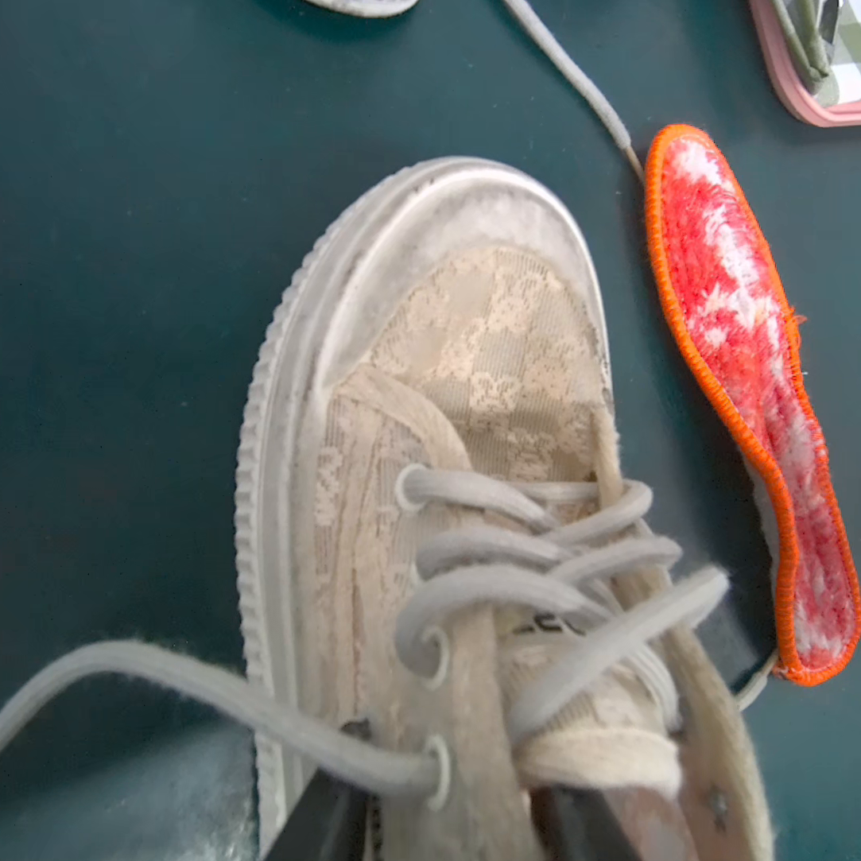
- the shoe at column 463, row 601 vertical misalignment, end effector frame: 3.2 cm up
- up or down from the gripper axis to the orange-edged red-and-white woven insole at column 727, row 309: up
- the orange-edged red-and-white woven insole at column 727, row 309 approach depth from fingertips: 16.4 cm
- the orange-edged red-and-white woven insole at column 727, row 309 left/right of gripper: right
